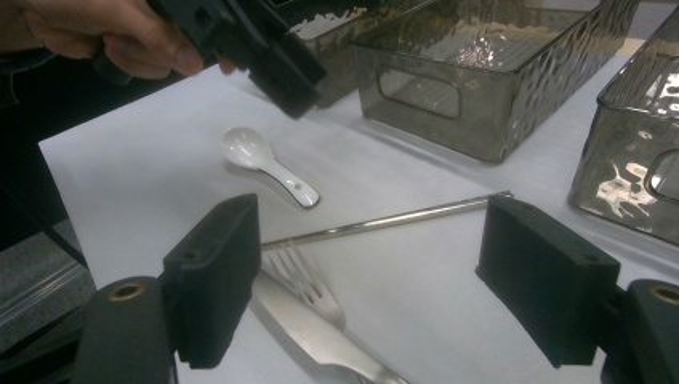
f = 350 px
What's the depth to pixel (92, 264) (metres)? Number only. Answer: 0.271
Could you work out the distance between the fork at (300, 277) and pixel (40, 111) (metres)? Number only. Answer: 1.203
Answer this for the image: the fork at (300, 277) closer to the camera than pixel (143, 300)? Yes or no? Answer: No
